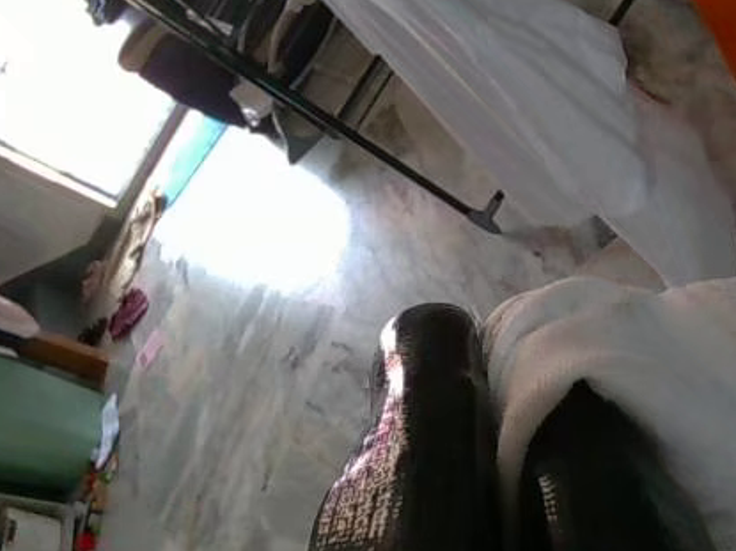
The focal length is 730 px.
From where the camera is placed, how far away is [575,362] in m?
0.067

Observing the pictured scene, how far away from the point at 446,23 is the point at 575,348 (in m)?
0.569

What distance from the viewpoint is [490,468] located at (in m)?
0.061

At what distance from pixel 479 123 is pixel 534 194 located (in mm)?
95

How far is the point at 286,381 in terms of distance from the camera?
1.568m

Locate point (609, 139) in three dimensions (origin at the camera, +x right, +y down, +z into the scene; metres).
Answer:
(0.215, -0.121, 0.625)

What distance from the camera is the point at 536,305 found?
76 millimetres

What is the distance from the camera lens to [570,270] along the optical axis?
1.088m

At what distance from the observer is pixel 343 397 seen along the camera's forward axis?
4.575ft

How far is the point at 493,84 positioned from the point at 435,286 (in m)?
0.731

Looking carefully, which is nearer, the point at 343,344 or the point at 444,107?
the point at 444,107

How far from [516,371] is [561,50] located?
603 mm

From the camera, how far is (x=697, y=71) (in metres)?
1.061

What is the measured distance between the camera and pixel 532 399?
6.6 centimetres

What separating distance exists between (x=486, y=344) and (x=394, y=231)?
4.652 ft

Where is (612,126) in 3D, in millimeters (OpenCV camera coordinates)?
(219, -133, 627)

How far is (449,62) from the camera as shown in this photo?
625 mm

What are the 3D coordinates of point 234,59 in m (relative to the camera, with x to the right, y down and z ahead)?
(-0.209, -0.345, 1.185)
